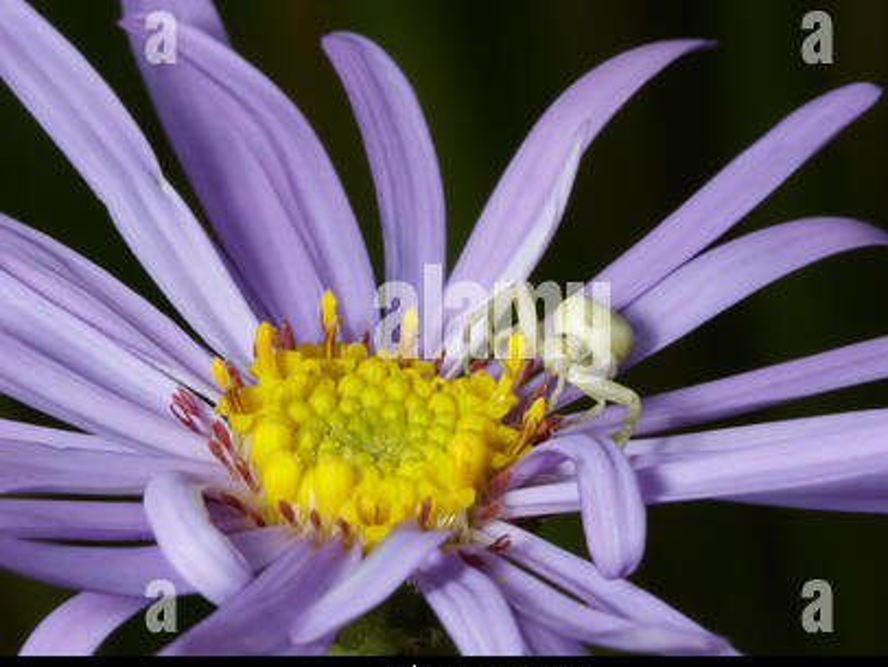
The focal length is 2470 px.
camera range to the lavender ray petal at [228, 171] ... 9 cm
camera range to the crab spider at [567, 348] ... 8 cm
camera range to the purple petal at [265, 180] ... 9 cm
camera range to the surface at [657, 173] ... 10 cm
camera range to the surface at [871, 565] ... 9 cm
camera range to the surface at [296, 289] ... 9 cm
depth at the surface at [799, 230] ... 8 cm
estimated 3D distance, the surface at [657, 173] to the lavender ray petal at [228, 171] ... 2 cm
